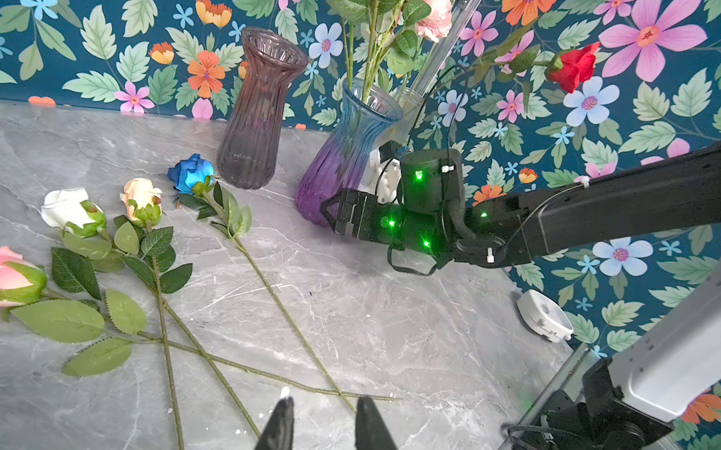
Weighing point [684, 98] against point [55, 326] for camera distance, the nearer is point [55, 326].
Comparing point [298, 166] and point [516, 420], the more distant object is point [298, 166].
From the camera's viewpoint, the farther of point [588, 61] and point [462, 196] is point [588, 61].
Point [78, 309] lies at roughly 26.1cm from the camera.
